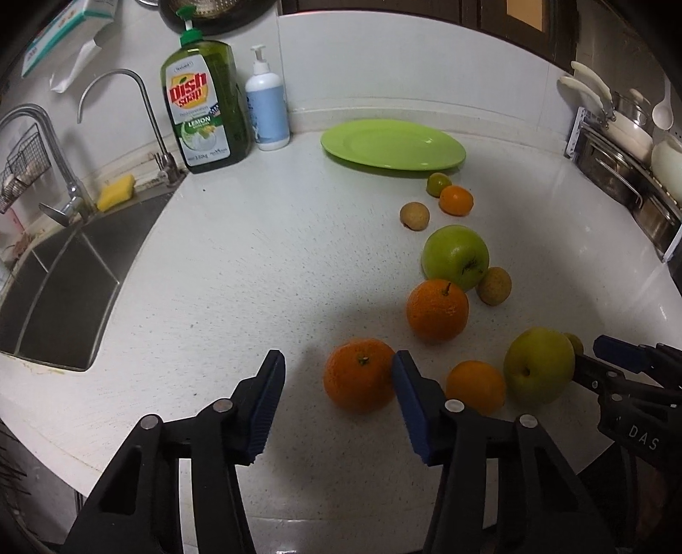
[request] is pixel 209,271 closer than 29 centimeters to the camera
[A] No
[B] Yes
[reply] B
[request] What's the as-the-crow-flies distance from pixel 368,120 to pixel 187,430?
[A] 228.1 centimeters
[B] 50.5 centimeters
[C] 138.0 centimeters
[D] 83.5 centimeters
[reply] B
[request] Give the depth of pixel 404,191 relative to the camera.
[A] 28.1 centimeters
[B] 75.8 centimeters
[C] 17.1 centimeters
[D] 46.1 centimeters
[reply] A
